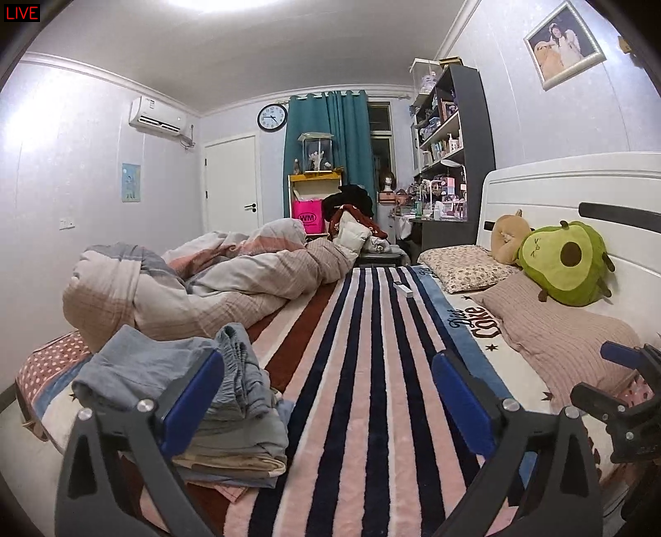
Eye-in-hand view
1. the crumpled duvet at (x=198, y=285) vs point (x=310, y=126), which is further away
Point (x=310, y=126).
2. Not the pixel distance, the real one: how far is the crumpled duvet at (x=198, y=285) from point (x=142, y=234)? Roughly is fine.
Approximately 7ft.
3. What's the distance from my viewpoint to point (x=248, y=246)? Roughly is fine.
Approximately 3ft.
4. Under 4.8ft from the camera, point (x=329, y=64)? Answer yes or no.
No.
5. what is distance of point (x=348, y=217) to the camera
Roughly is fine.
Approximately 7ft.
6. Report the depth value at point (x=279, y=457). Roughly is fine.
Approximately 1ft.
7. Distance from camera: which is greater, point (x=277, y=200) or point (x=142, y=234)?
Point (x=277, y=200).
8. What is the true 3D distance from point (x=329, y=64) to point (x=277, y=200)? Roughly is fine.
Approximately 6ft.
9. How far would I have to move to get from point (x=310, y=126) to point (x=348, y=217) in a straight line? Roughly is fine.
Approximately 5ft.
